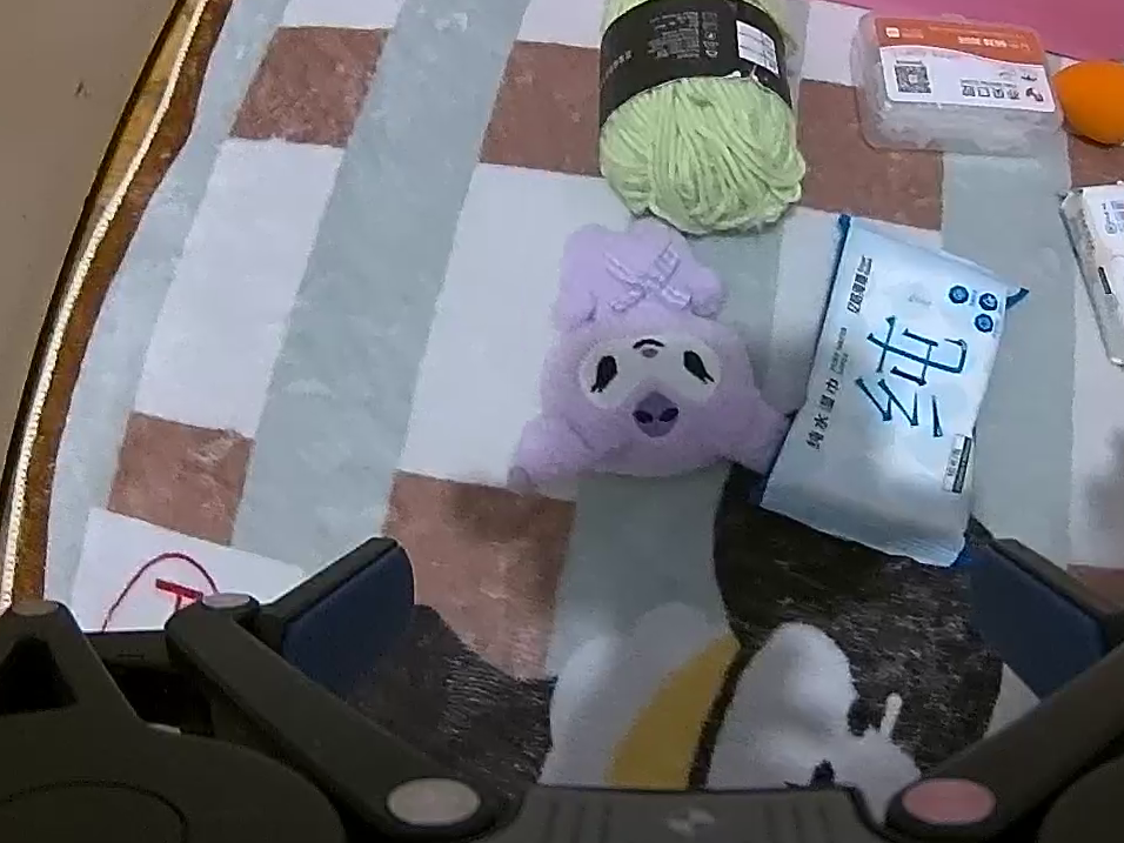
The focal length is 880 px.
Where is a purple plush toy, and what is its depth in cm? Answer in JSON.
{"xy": [642, 372], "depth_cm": 29.9}
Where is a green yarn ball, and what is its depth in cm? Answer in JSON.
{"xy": [701, 113], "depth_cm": 30.2}
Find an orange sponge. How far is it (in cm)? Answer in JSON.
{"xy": [1101, 98], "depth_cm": 35.7}
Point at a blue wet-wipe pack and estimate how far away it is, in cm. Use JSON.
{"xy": [901, 395], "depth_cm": 32.0}
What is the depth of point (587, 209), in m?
0.36
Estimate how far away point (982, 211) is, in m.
0.37
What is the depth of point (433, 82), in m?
0.38
